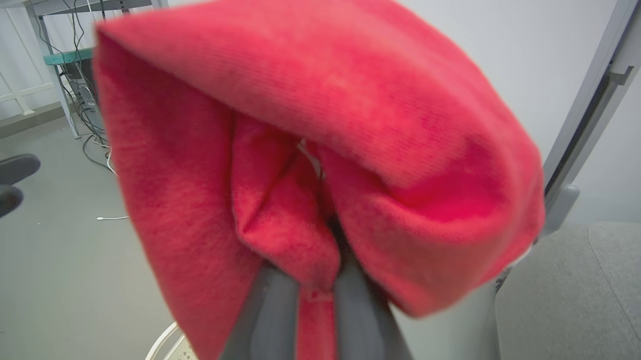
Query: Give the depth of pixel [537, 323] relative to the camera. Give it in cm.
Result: It's 30.3cm away.
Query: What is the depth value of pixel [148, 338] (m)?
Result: Roughly 0.538m.
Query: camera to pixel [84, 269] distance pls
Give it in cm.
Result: Approximately 70.6cm.
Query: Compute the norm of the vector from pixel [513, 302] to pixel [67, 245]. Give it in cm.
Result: It comes to 122.8cm.
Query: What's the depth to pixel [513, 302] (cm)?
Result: Roughly 37.5cm.
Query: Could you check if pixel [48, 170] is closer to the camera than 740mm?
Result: no
